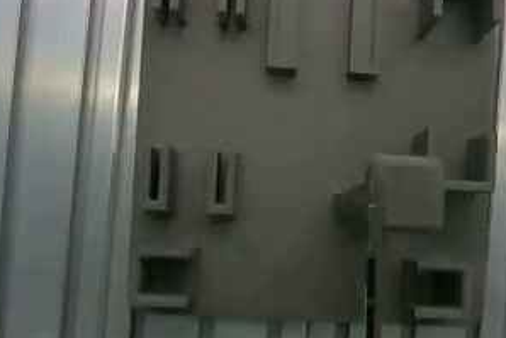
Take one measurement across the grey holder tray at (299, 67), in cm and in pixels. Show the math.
Physical size ≈ 19.8 cm
Edges: (139, 125), (493, 148)
Apparent size = √((493 - 139)² + (148 - 125)²) = 355 px
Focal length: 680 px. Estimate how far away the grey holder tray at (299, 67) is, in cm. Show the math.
Distance = focal length · physical size / apparent size = 680 · 19.8 / 355 = 37.9 cm
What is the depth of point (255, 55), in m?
0.389
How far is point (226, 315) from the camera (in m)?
0.387
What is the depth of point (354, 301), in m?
0.392
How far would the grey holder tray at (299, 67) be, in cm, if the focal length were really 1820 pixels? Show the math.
Distance = focal length · physical size / apparent size = 1820 · 19.8 / 355 = 101.5 cm
